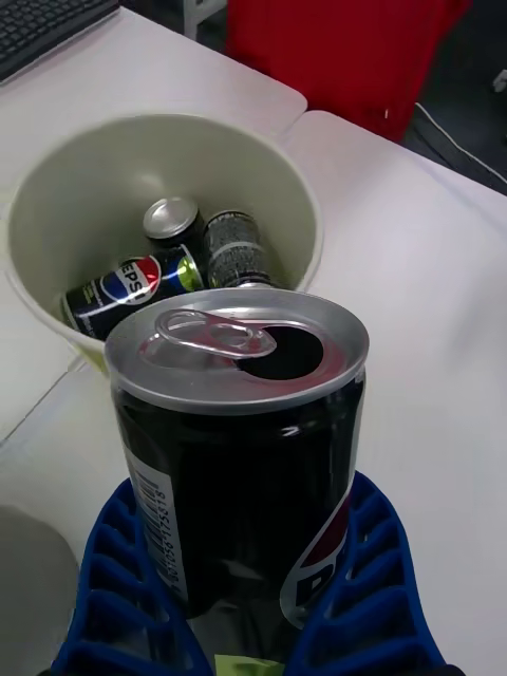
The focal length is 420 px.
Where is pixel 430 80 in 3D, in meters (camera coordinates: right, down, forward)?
(0.915, -1.331, 2.109)

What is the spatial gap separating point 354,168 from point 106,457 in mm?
530

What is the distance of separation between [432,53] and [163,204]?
55.7 cm

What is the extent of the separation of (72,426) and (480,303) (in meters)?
0.514

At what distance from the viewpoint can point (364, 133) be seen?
0.668 metres

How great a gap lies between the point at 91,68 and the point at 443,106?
1.937 m

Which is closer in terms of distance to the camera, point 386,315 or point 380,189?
point 386,315

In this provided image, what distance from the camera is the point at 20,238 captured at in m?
0.267

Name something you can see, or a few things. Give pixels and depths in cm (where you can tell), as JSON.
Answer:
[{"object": "green bin", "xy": [95, 180], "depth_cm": 33.1}, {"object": "can", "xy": [243, 455]}]

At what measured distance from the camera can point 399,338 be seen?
1.661 ft

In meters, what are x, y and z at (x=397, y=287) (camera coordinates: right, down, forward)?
(0.189, -0.068, 0.539)

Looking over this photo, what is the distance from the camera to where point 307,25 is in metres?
0.628

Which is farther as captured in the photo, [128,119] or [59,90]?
[59,90]

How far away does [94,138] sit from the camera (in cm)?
31.0

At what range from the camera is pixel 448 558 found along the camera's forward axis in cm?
40.2

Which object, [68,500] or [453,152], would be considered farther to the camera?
[453,152]

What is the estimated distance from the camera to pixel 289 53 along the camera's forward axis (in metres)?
0.670

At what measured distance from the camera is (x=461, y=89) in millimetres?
2094
